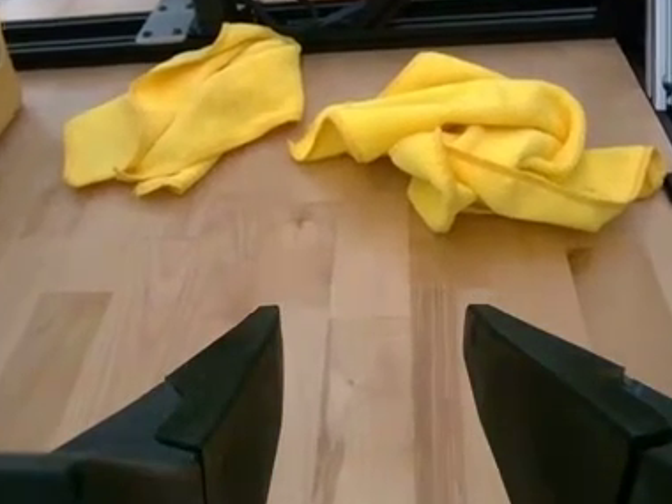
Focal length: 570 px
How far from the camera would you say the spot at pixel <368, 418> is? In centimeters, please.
29.2
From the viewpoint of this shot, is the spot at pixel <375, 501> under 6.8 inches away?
no
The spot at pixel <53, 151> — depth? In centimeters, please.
47.0
